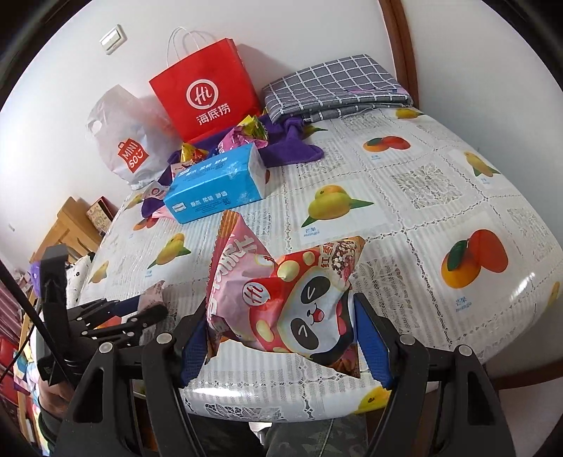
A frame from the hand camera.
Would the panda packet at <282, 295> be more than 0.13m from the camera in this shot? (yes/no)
No.
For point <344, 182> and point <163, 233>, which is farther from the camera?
Point <163, 233>.
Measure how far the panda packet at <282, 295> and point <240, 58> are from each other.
About 0.663m.
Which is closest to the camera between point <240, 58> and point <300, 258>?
Point <300, 258>.
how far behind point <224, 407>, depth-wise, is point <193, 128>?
About 0.351m.
